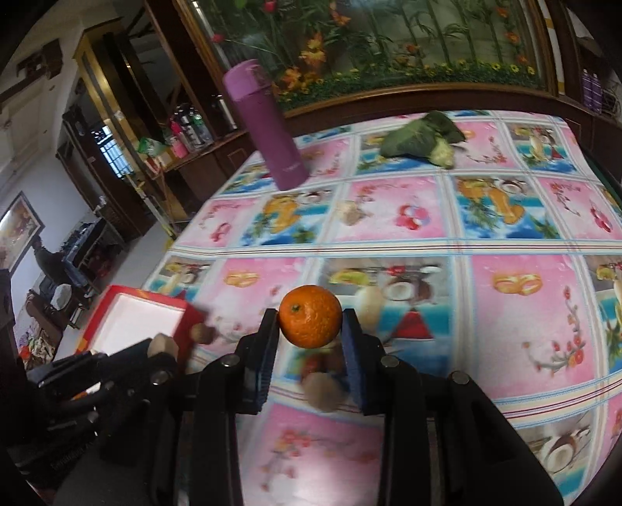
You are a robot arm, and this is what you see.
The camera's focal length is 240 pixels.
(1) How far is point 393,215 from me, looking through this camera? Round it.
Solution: about 26 cm
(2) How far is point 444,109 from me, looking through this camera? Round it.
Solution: about 81 cm
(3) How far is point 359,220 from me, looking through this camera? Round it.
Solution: about 27 cm
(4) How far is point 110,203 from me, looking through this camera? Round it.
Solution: about 269 cm
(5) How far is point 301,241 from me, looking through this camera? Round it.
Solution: about 28 cm
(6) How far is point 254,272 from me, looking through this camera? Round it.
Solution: about 28 cm
